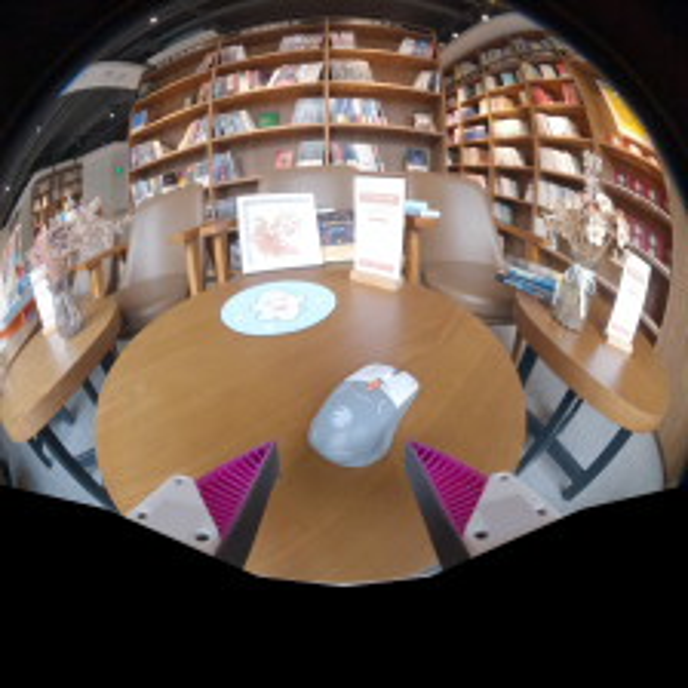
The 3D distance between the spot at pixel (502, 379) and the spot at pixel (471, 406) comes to 7 centimetres.
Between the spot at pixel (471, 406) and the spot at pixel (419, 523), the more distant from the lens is the spot at pixel (471, 406).
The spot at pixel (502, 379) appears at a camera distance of 29 centimetres.
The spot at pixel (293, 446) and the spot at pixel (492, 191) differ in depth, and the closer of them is the spot at pixel (293, 446).
